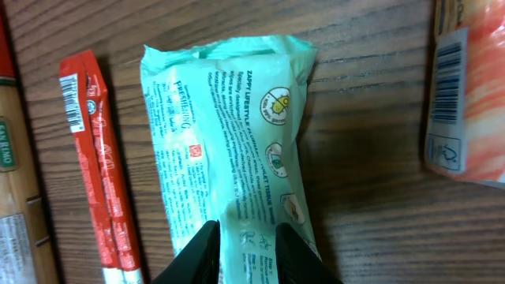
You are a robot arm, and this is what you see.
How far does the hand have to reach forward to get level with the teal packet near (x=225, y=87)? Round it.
0.03 m
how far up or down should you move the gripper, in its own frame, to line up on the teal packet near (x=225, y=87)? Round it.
up 0.05 m
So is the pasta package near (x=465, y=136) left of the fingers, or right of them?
right
